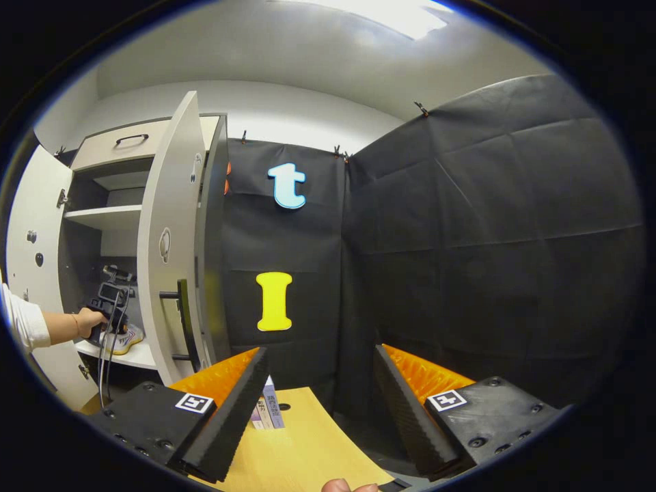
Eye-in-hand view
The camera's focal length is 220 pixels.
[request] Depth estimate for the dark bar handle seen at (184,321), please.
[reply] 203 mm
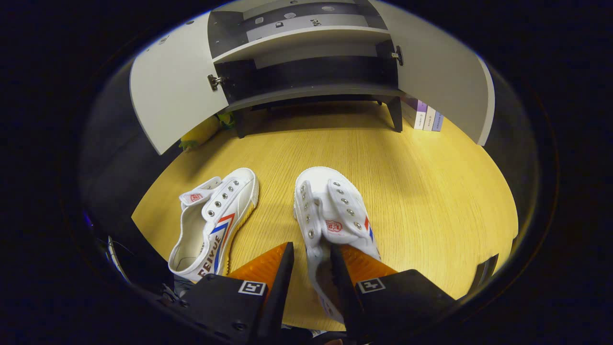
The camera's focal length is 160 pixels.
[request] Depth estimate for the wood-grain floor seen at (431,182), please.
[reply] 202 mm
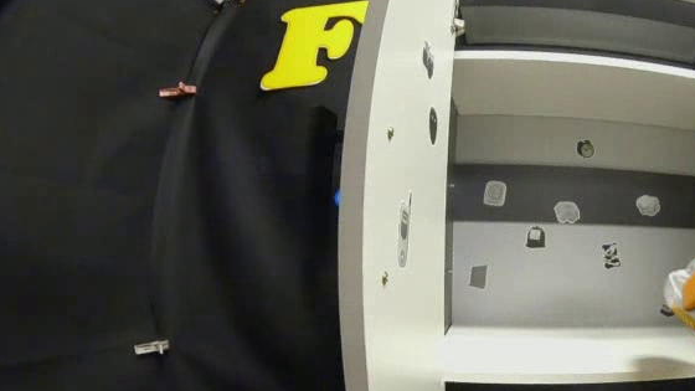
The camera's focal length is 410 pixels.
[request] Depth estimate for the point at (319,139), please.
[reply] 928 mm
